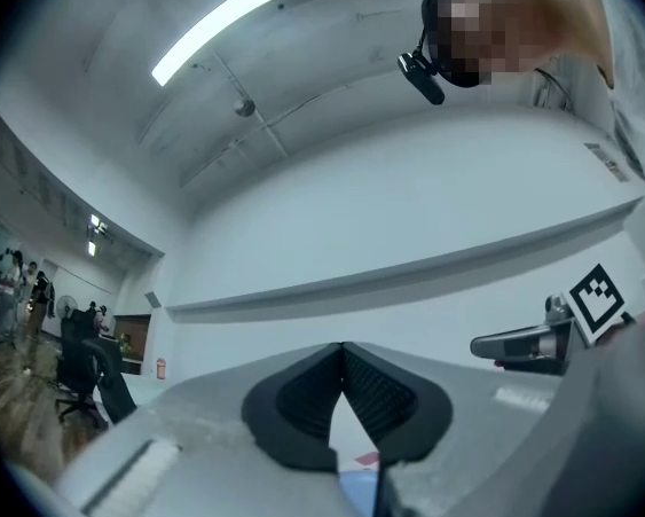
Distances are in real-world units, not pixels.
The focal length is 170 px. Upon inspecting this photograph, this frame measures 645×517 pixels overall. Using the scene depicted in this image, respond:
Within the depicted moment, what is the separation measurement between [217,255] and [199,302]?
0.444 meters

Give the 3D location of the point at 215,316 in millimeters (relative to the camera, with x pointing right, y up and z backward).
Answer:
(-935, -512, -1359)

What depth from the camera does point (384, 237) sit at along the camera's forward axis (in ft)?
2.771

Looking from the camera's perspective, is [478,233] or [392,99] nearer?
[478,233]

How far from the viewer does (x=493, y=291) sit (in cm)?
61.3

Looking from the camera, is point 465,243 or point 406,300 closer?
point 465,243

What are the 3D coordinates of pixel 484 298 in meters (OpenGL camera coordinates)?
(0.774, -0.202, -0.625)

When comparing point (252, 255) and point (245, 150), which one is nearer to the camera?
point (252, 255)

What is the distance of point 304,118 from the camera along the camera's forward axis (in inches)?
55.38

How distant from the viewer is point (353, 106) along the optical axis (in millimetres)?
1297

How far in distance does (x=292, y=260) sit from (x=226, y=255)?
751mm

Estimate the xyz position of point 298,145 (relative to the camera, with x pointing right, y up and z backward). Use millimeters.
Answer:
(-276, 1227, -1658)

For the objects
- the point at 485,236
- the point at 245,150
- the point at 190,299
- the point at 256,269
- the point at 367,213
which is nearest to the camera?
the point at 485,236

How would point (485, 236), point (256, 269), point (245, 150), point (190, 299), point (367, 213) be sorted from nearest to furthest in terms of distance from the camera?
point (485, 236), point (367, 213), point (256, 269), point (190, 299), point (245, 150)

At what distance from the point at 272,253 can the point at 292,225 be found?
245 mm

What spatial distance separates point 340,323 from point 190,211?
2654mm

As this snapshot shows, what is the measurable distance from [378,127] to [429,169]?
83.8 cm

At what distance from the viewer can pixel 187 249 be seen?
1.896 metres

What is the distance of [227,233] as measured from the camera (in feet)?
5.135

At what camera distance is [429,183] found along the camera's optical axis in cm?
87.0

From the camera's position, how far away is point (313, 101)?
1241 millimetres

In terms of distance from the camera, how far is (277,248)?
1149 millimetres

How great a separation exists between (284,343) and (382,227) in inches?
34.82
